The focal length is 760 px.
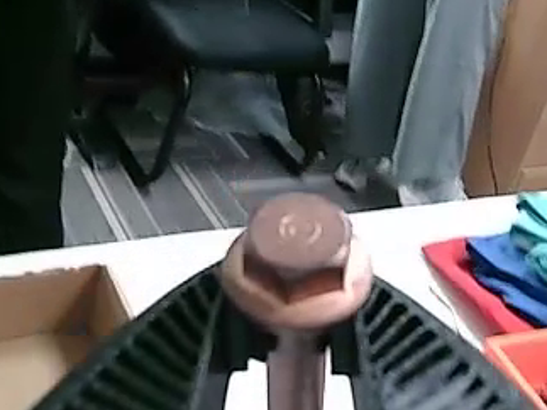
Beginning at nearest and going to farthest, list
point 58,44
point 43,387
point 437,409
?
point 437,409
point 43,387
point 58,44

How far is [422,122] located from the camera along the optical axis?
5.320 feet

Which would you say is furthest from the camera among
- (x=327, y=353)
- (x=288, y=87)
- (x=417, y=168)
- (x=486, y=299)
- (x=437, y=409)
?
(x=288, y=87)

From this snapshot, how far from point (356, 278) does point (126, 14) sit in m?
1.799

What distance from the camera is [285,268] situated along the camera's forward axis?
0.370 feet

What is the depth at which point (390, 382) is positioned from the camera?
0.100 metres

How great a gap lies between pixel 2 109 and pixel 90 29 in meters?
1.031

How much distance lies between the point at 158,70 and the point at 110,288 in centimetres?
167.8

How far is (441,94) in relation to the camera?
62.30 inches

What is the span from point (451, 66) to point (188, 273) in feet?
3.735

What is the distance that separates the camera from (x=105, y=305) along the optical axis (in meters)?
0.464

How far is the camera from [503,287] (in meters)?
0.579

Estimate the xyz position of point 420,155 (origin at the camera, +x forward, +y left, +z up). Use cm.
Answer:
(164.9, -32.2, 10.9)

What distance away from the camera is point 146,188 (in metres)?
1.773

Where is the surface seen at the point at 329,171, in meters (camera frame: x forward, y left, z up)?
(1.993, -0.146, 0.086)

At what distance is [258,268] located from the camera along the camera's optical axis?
115mm

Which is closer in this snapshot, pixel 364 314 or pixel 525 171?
pixel 364 314

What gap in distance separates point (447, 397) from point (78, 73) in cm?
196.9

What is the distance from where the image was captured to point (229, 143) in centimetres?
201.1

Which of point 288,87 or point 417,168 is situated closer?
point 417,168

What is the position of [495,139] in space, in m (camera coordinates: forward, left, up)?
(1.869, -0.554, 0.162)

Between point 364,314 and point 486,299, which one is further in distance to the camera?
point 486,299

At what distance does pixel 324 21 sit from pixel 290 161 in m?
0.374
